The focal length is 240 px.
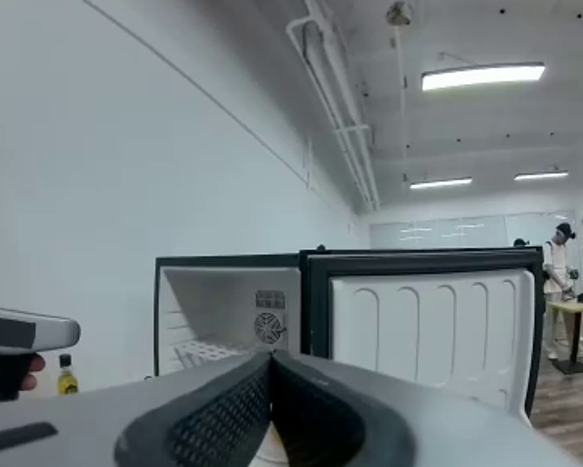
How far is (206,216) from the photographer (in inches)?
42.31

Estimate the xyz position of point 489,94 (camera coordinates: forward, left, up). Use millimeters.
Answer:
(2433, -2589, 1765)

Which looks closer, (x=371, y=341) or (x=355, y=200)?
(x=371, y=341)

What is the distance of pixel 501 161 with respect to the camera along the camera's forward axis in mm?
3711

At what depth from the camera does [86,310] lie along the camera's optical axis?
557 millimetres

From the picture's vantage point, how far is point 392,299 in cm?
30.6

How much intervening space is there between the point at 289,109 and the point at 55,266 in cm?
211.9

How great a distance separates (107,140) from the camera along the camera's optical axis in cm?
64.0

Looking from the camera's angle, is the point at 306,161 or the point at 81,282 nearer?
the point at 81,282

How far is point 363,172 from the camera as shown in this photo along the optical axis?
3.492 meters

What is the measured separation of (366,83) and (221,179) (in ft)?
8.373

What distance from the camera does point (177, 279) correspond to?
21.27 inches

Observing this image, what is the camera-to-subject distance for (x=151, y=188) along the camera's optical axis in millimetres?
806

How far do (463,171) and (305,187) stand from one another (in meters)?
3.570

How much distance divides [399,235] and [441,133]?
1932 millimetres

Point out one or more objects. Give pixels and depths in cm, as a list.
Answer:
- door (429,317): 30.0 cm

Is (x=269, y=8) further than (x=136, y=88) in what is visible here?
Yes

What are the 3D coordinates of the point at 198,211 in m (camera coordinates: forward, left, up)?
(1.030, 0.411, 0.096)
